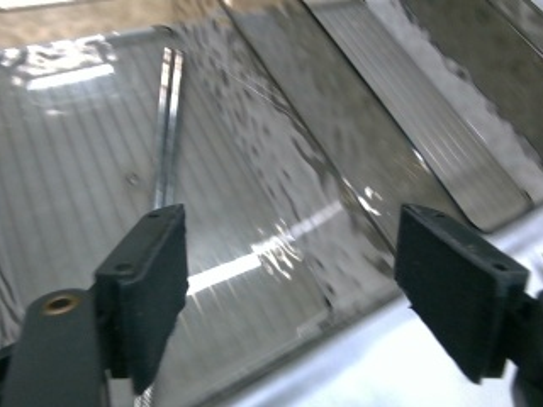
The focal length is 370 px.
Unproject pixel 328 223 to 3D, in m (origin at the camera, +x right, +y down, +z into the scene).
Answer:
(0.037, 0.013, 0.241)

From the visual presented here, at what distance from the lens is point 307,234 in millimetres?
234

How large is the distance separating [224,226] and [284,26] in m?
0.20

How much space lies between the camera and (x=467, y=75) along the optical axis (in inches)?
11.90

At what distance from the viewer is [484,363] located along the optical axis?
0.234 feet

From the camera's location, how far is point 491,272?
6.8 centimetres

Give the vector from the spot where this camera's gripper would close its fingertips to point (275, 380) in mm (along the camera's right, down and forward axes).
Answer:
(-5, 84, 75)

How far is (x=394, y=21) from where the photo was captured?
1.138 feet

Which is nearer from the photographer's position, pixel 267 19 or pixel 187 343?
pixel 187 343

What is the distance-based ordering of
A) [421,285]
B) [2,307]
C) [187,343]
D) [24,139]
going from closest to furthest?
[421,285], [2,307], [187,343], [24,139]

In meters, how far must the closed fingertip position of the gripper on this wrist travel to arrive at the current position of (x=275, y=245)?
0.11

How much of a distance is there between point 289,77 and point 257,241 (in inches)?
5.64

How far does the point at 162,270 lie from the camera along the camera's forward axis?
0.08 meters

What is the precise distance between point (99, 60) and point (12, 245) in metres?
0.14

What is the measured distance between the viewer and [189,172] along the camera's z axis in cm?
23.4

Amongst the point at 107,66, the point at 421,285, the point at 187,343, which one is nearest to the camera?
the point at 421,285

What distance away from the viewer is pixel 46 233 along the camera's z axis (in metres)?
0.20

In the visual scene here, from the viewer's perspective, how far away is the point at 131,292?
0.213 feet

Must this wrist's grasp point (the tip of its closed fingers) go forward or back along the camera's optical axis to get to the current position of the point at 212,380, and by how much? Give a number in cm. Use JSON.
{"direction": "forward", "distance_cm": 6.9}

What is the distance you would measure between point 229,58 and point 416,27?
17.3 cm

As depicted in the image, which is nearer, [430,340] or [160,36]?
[430,340]

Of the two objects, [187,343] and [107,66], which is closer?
[187,343]

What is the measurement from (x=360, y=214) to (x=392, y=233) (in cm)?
2.4

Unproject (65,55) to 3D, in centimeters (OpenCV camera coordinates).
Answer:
(-14.6, -10.5, 25.6)

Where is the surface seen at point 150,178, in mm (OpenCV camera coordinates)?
(-75, -15, 226)

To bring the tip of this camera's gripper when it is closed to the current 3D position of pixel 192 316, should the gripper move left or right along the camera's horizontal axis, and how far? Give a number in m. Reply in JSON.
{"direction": "left", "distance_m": 0.049}

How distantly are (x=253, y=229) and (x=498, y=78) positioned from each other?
0.22 meters
